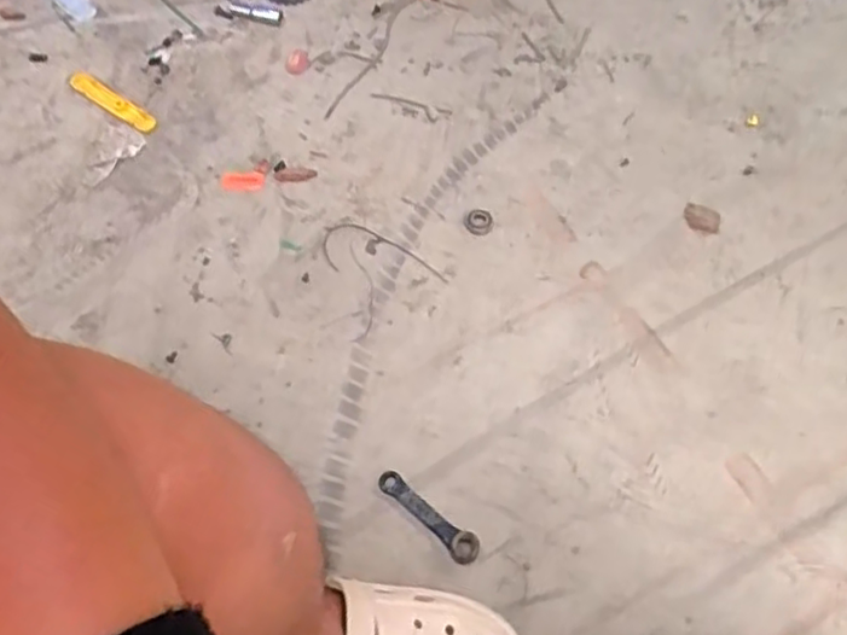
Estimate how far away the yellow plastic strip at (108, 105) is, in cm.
101.6
